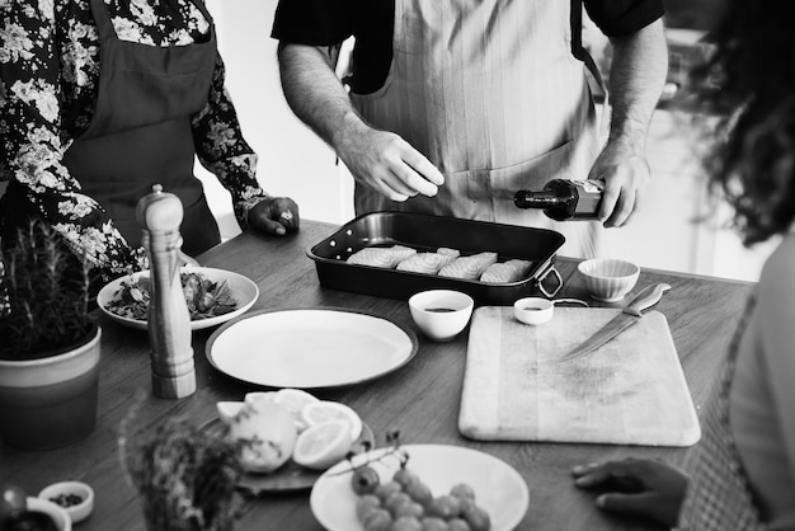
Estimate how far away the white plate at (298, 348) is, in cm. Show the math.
Opposite edges: (205, 348), (417, 348)
Actual size ≈ 37.6 cm
Size in pixels = 417 - 205 = 212 px
Focal length ≈ 930 px
Depth = focal length × actual size / size in pixels = 930 × 37.6 / 212 = 164.9 cm
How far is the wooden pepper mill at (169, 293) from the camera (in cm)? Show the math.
Opposite edges: (158, 185), (175, 399)
Actual size ≈ 32.8 cm
Size in pixels = √((175 - 158)² + (399 - 185)²) = 215 px
Depth = focal length × actual size / size in pixels = 930 × 32.8 / 215 = 141.9 cm
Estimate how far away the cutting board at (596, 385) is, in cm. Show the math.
Opposite edges: (459, 402), (696, 409)
Actual size ≈ 37.7 cm
Size in pixels = √((696 - 459)² + (409 - 402)²) = 237 px
Depth = focal length × actual size / size in pixels = 930 × 37.7 / 237 = 147.9 cm
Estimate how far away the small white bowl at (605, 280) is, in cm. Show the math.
Opposite edges: (577, 270), (640, 270)
Actual size ≈ 12.5 cm
Size in pixels = 640 - 577 = 63 px
Depth = focal length × actual size / size in pixels = 930 × 12.5 / 63 = 184.5 cm
